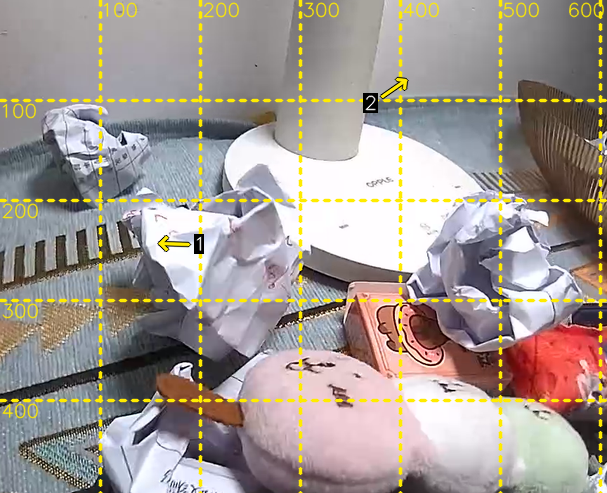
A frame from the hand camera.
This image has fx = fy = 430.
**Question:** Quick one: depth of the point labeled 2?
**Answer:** Roughly 34.0 cm from the viewpoint.

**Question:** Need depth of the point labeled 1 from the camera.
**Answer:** Roughly 11.2 cm.

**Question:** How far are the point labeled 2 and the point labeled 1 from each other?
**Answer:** Around 29.6 cm, point to point.

